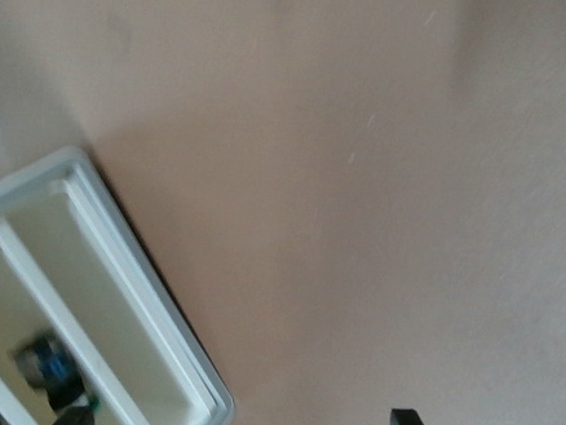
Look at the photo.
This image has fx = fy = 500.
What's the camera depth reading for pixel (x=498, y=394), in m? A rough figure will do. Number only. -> 0.33
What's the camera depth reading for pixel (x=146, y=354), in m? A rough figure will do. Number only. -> 0.46
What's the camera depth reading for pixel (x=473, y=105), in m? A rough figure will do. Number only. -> 0.25
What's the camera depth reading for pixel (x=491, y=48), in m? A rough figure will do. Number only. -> 0.24
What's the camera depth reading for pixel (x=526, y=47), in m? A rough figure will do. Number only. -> 0.23
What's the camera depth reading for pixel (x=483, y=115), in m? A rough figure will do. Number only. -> 0.25
